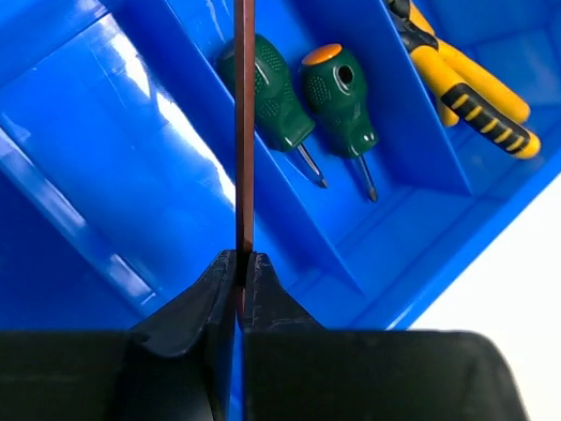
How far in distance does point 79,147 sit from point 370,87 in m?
0.156

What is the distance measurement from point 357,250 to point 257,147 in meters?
0.093

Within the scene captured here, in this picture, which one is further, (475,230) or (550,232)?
(550,232)

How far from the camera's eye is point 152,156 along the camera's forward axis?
0.214m

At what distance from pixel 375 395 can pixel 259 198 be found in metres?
0.206

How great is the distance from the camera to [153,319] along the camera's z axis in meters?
0.085

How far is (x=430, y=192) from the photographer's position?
255 millimetres

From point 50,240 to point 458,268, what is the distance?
0.655ft

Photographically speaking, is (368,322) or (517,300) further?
(517,300)

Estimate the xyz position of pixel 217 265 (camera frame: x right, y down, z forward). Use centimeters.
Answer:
(-1.9, 1.6, 12.6)

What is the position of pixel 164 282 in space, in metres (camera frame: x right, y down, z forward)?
(-0.064, 0.039, 0.228)

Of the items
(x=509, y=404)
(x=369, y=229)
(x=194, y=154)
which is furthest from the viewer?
(x=369, y=229)

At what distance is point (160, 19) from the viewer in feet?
0.552

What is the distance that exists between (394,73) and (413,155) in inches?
2.10

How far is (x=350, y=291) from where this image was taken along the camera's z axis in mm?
225

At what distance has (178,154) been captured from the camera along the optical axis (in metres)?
0.220

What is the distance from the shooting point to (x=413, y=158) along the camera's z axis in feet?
0.814

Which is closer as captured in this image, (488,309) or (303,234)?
(303,234)

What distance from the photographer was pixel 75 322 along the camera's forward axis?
0.213 metres

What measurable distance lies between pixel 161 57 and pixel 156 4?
0.139ft

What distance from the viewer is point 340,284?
233 millimetres

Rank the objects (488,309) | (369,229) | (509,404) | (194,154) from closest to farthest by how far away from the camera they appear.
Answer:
(509,404) < (194,154) < (369,229) < (488,309)

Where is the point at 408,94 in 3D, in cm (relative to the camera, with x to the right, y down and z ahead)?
(6.5, -5.9, 21.6)
